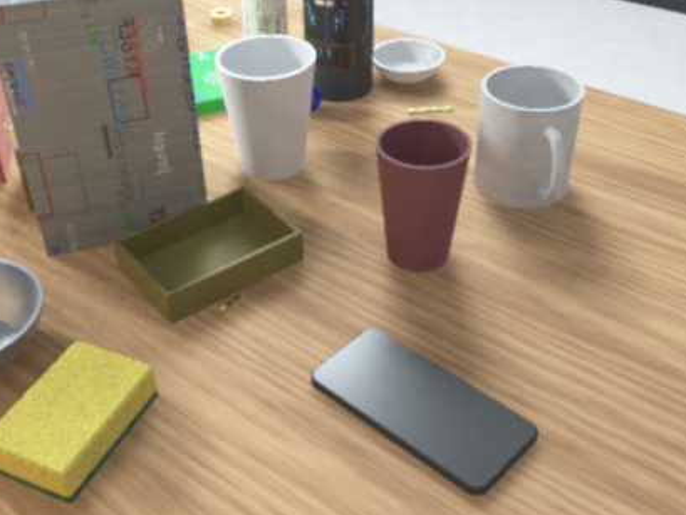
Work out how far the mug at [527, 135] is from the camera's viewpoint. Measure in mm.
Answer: Approximately 768 millimetres
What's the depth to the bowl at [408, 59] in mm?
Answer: Approximately 1038 millimetres
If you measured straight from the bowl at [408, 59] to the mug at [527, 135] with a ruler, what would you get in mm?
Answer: Approximately 309 millimetres
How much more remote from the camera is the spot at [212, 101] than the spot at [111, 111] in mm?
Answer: Approximately 250 millimetres
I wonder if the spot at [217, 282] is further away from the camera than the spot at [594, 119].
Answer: Nope
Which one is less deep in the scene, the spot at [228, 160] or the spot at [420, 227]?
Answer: The spot at [420, 227]
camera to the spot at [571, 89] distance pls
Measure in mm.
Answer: Approximately 805 millimetres
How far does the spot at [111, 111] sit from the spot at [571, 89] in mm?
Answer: Approximately 403 millimetres
